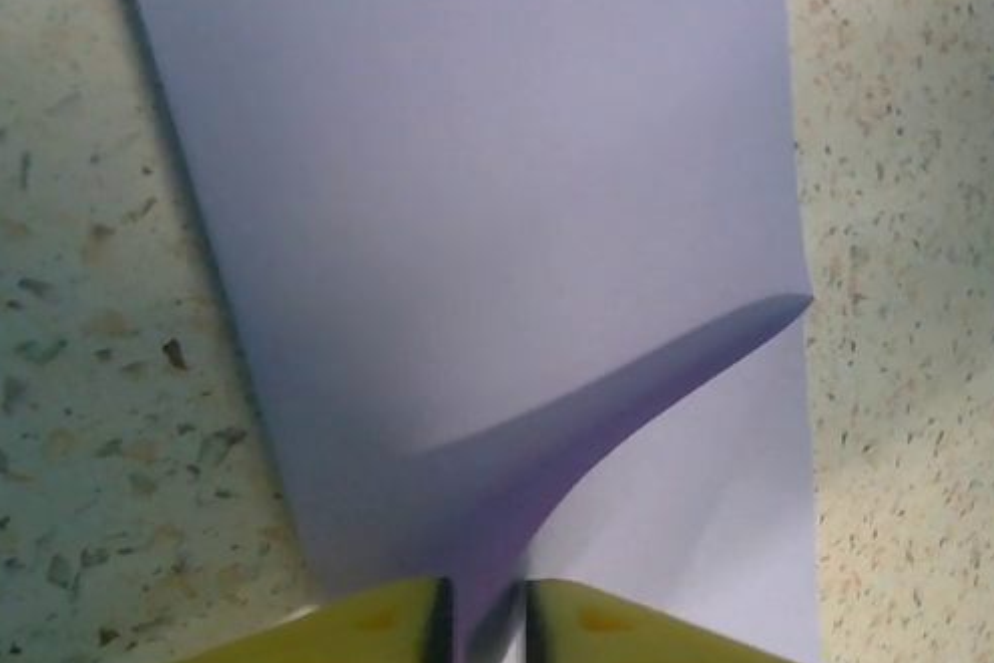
The gripper-frame move from the fingertips to the paper @ (x=476, y=151) is zero centimetres left, five centimetres up and three centimetres forward.
